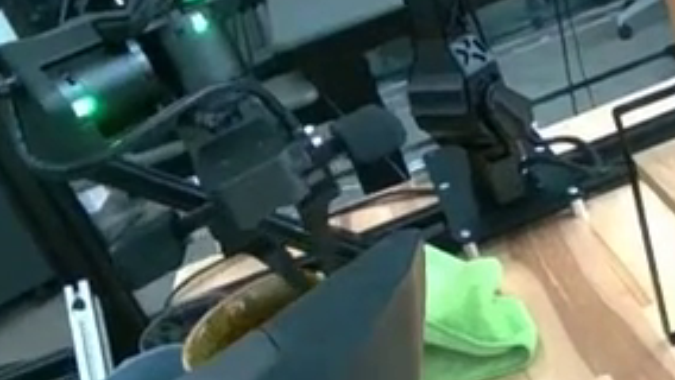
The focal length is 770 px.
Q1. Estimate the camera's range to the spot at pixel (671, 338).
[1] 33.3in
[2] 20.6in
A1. 2

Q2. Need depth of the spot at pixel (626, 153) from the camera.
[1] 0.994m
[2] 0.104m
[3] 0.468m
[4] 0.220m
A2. 3

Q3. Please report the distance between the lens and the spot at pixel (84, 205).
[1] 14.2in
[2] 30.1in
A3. 2

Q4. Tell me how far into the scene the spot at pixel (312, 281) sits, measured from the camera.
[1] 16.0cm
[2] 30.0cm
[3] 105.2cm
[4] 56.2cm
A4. 4

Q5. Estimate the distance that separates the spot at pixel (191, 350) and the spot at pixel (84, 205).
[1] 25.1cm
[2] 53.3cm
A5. 1

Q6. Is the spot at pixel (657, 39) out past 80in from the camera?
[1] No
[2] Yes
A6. 2

